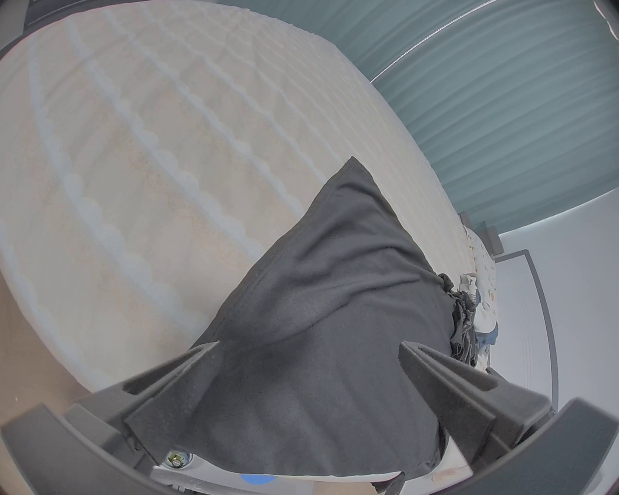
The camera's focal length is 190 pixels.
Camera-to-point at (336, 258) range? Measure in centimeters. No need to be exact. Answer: 21
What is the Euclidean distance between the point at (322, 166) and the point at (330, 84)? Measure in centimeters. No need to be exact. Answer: 36
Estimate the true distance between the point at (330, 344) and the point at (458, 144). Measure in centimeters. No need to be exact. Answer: 167
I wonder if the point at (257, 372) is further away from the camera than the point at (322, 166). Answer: No.
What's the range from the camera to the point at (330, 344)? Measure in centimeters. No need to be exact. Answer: 18
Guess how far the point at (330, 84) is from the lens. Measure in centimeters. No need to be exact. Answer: 42
